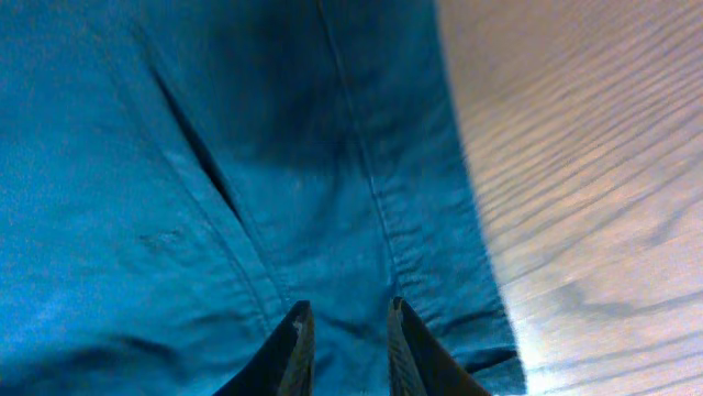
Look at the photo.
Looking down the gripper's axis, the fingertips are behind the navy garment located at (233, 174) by 89 millimetres.
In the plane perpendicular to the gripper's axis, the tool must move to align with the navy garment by 56 millimetres to the left and 9 millimetres up.
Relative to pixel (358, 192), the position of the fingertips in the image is lower.
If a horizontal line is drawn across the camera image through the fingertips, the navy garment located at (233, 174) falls above it.
